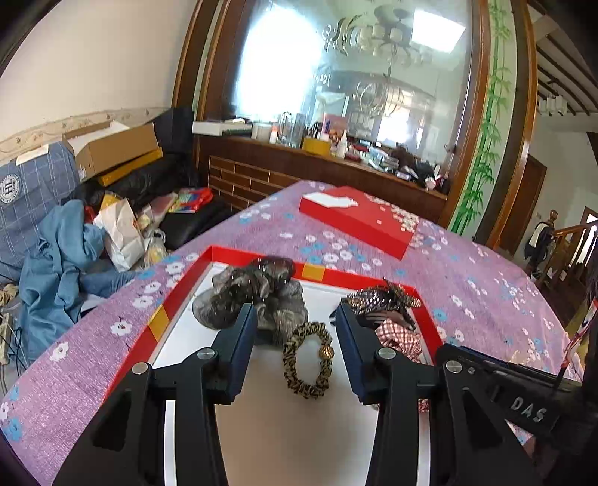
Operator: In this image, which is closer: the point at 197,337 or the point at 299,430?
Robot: the point at 299,430
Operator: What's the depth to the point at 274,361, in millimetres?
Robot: about 173 mm
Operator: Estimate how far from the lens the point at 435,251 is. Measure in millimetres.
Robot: about 468 mm
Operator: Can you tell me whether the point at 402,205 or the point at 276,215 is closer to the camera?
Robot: the point at 276,215
